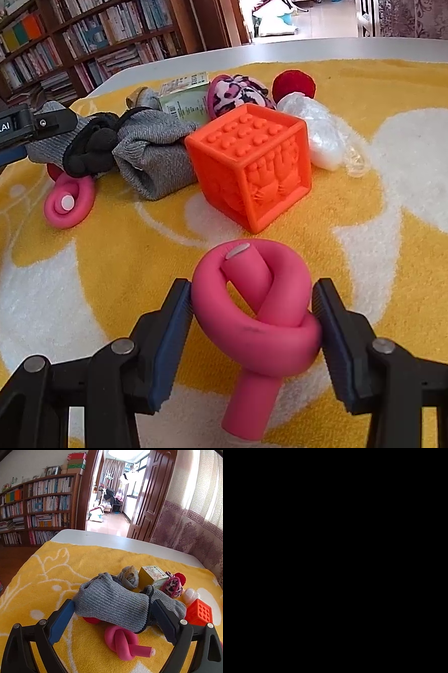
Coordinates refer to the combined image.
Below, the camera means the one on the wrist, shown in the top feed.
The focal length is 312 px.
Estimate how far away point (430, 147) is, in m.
0.208
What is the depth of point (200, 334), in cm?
14.2
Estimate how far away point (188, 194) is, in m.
0.222
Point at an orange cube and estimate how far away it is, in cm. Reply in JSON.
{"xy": [252, 169], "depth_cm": 15.7}
